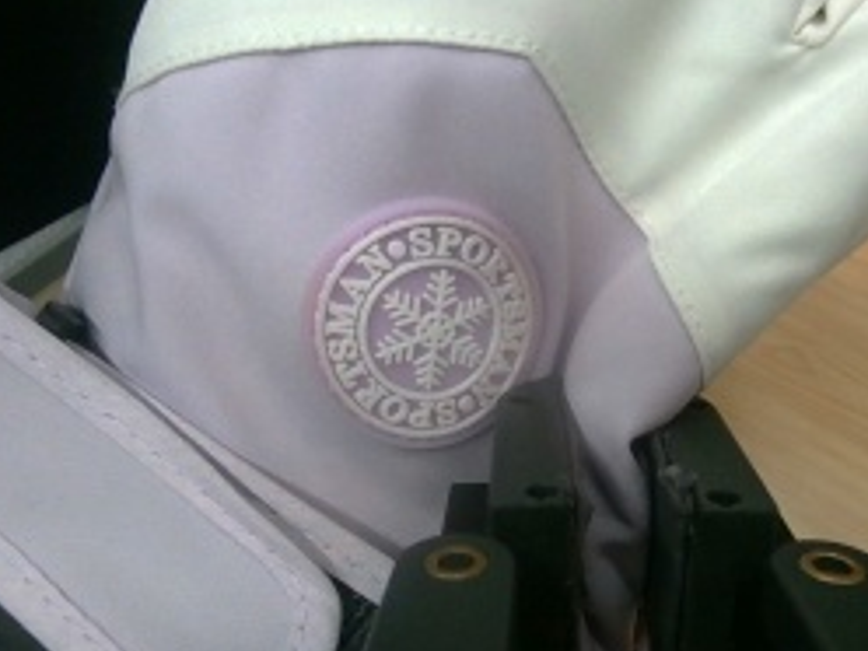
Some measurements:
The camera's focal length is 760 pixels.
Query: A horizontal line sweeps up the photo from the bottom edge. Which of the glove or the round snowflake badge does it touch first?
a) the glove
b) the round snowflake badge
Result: b
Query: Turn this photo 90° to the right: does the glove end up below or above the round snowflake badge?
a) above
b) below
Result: b
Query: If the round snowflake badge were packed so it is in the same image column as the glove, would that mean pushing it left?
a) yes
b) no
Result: b
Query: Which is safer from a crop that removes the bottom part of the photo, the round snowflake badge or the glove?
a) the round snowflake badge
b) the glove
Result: b
